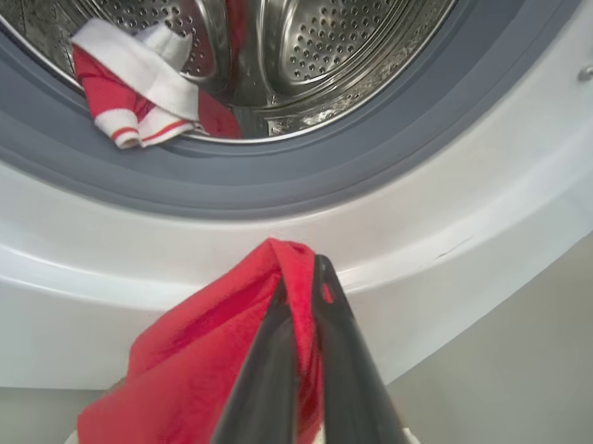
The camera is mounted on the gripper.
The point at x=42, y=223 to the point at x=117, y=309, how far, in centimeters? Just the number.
8.3
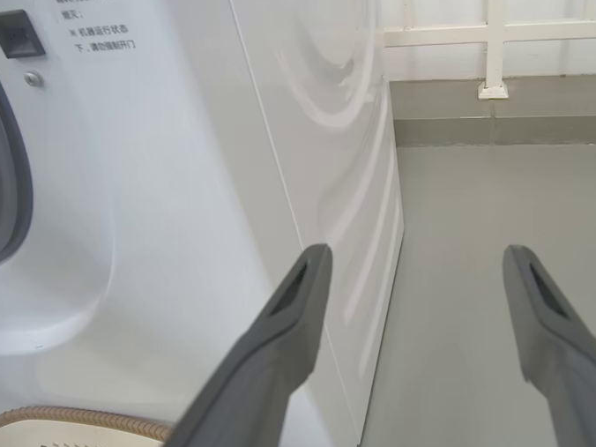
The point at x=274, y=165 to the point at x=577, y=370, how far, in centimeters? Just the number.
22.4
